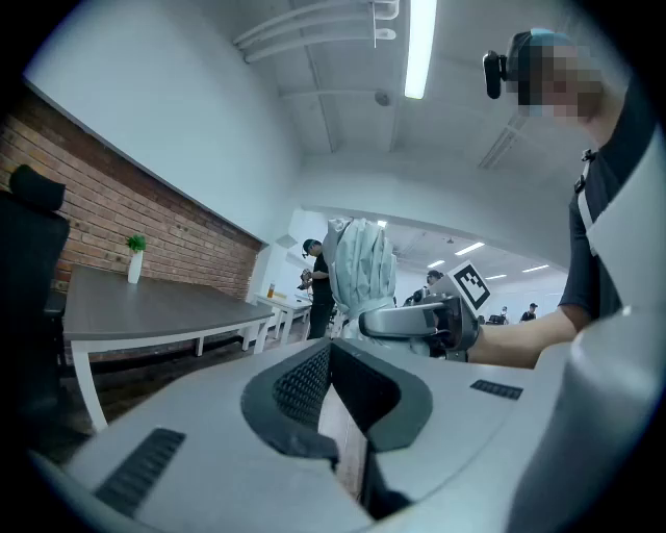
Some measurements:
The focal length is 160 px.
Which is farther away in this picture, the point at (328, 343) or the point at (346, 249)?

the point at (346, 249)

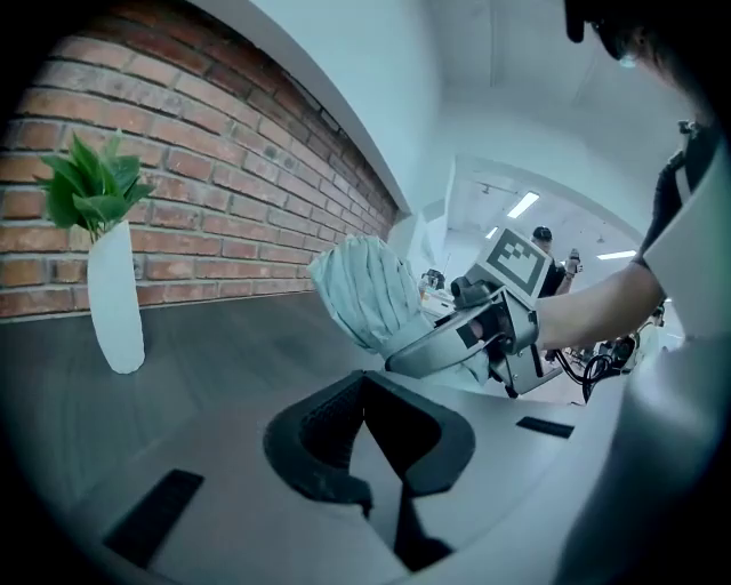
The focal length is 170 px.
Which is farther away in this picture, the point at (289, 251) or the point at (486, 203)?

the point at (486, 203)

